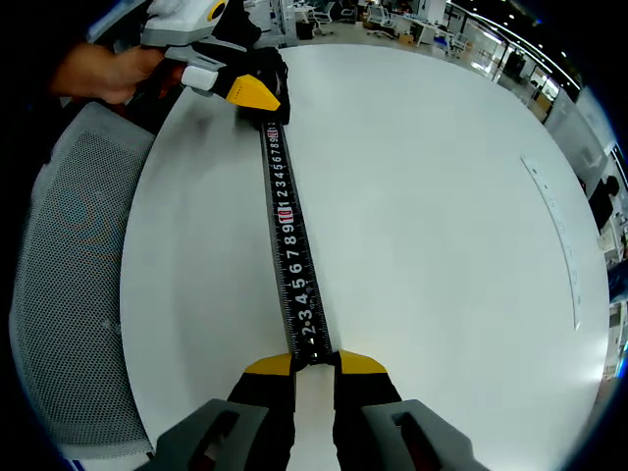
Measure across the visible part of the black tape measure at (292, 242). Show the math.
Actual size ≈ 2.2 cm
Edge pixels: (272, 247), (307, 240)
Size in pixels = √((307 - 272)² + (247 - 240)²) = 36 px
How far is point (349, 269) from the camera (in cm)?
14.0
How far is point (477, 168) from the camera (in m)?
0.164
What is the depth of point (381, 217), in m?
0.150
